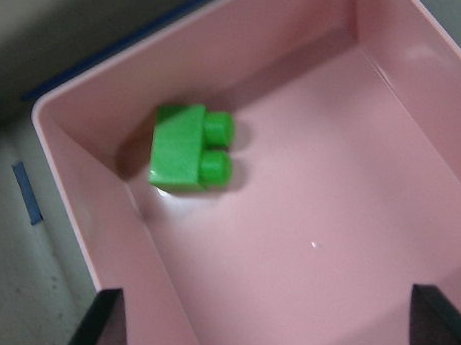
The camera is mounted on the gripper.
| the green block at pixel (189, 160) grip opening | 56 mm |
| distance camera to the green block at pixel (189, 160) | 345 mm |
